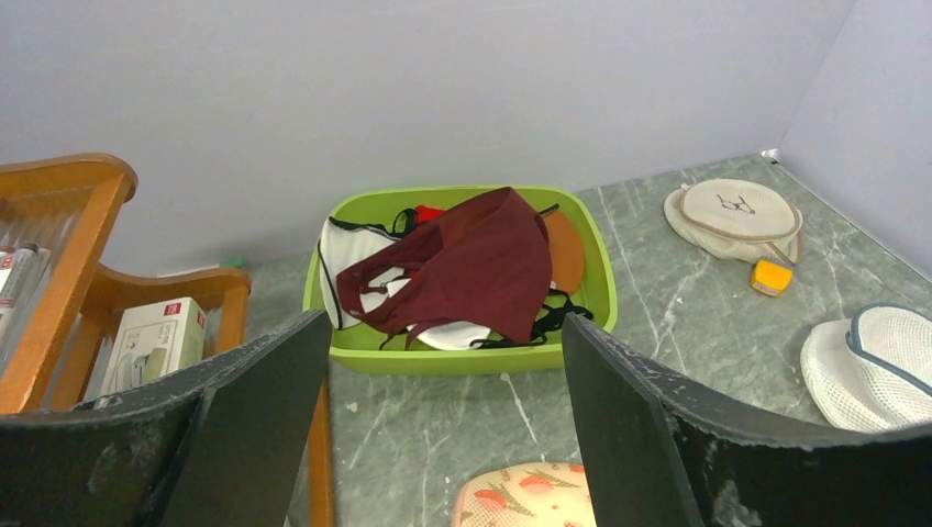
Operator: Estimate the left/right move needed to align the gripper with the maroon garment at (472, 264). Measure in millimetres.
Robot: 12 millimetres to the right
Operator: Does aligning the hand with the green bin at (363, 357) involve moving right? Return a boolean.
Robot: False
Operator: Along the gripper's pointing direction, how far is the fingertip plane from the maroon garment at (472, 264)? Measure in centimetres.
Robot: 27.4 centimetres
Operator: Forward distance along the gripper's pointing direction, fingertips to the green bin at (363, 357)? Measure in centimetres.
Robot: 15.4 centimetres
